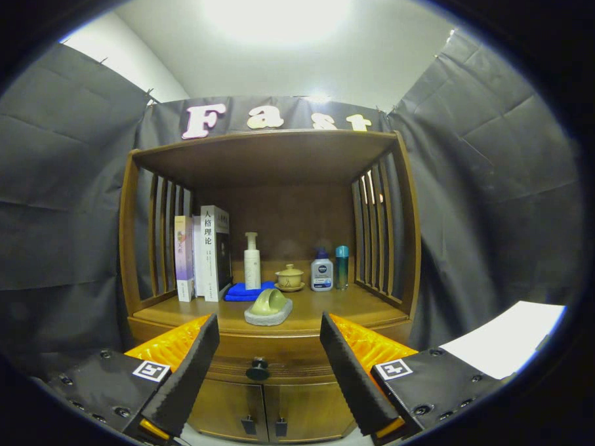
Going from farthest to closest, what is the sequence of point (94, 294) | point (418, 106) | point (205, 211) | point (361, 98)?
point (361, 98), point (418, 106), point (94, 294), point (205, 211)

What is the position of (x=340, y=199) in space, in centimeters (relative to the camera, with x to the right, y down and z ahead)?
(14.5, -9.1, 71.6)

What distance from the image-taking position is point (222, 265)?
0.551 meters

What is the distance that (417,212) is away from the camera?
13.75 inches

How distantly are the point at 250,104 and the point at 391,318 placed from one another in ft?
5.308

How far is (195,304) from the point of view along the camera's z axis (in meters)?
0.440

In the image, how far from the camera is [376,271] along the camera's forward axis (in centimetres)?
52.5

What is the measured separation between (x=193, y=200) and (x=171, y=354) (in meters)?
0.688

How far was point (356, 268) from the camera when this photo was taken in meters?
0.659

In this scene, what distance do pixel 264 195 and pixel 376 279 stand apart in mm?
460

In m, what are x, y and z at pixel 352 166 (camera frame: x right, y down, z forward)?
(0.150, -0.172, 0.548)

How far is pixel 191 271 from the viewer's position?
18.82 inches

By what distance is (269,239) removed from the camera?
684 millimetres

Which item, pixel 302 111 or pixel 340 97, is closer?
pixel 302 111

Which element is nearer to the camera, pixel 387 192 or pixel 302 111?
pixel 387 192

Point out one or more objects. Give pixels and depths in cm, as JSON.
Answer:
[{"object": "grey slab", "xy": [268, 307], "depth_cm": 35.3}, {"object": "drawer", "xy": [271, 357], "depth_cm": 29.7}, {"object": "lidded yellow cup", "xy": [290, 277], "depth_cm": 57.9}, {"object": "squat white bottle", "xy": [321, 271], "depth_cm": 58.8}, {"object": "folded blue cloth", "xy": [245, 291], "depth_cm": 50.5}, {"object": "white pump bottle", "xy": [252, 261], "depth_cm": 56.9}]

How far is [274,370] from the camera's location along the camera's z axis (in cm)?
29.3

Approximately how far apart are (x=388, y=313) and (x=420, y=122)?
1449 mm
